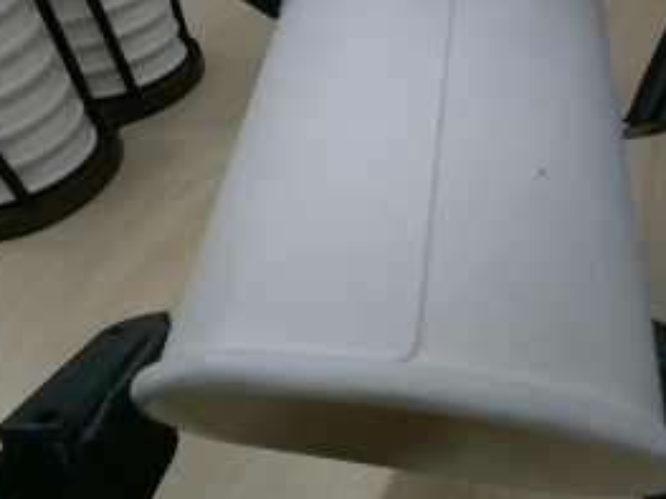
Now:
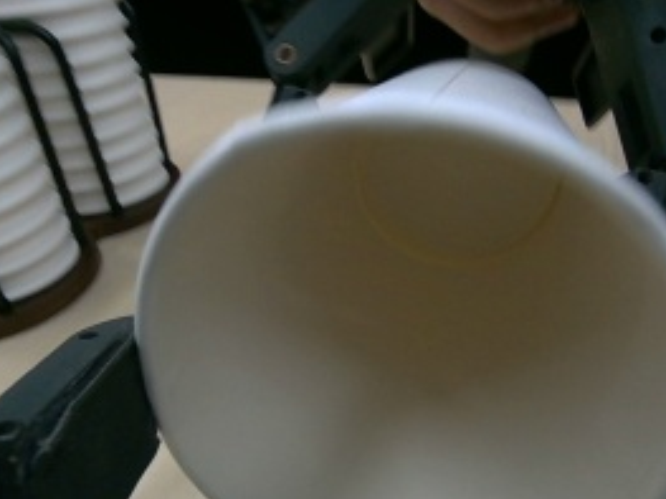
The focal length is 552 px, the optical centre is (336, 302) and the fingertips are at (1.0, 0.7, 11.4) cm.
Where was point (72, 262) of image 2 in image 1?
[91, 150]
